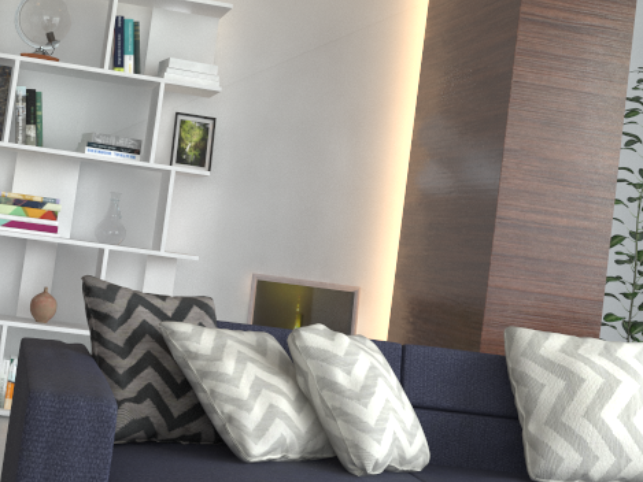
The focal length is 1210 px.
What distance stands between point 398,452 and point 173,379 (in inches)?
22.7

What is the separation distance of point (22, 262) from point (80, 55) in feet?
3.06

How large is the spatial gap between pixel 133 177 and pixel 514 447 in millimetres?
2451

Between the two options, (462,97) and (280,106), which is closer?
(462,97)

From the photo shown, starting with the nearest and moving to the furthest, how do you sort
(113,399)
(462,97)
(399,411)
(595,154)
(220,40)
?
(113,399), (399,411), (595,154), (462,97), (220,40)

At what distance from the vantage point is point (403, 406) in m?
3.10

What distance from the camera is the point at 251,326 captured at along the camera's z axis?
3.26m

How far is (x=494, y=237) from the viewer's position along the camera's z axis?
445 cm

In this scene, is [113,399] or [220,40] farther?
[220,40]

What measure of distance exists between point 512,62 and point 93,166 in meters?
1.88

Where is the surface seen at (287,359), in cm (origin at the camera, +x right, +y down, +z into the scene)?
(-9, 30, 312)

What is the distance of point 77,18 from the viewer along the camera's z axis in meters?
5.18

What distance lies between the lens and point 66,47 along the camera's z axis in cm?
517

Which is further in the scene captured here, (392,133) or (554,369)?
(392,133)

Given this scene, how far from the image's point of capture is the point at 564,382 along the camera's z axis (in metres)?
3.26

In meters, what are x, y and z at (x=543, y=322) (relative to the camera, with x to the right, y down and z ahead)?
(0.80, 0.29, 4.51)

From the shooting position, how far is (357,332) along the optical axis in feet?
18.2

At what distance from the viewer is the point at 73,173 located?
203 inches

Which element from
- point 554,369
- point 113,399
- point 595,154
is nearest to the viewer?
point 113,399

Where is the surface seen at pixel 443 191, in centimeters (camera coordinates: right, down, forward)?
(49, -21, 499)

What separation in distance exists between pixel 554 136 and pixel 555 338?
1308mm

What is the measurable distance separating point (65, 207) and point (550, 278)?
206cm

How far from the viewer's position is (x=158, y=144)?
5.29 m
